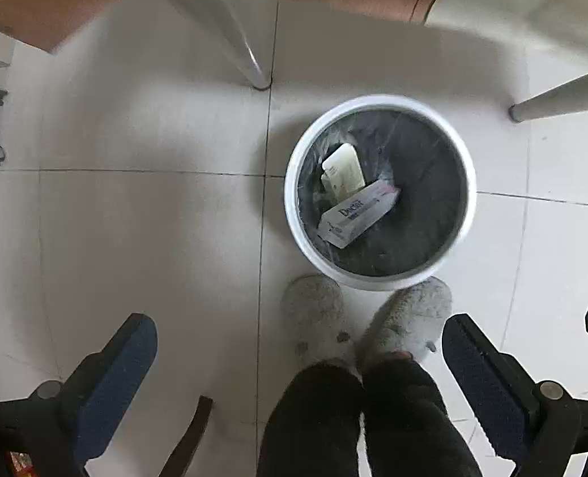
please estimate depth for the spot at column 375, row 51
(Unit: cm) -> Roughly 58.1 cm from the viewpoint.
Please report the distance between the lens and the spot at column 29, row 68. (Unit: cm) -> Roughly 60.4 cm from the viewpoint.
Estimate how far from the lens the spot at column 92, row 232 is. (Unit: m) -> It's roughly 0.654 m from the lens.
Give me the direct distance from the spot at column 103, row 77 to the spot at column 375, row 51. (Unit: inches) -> It's about 22.1 in.
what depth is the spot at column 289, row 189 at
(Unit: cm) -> Depth: 42.5 cm.
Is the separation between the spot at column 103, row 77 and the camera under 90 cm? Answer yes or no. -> Yes.
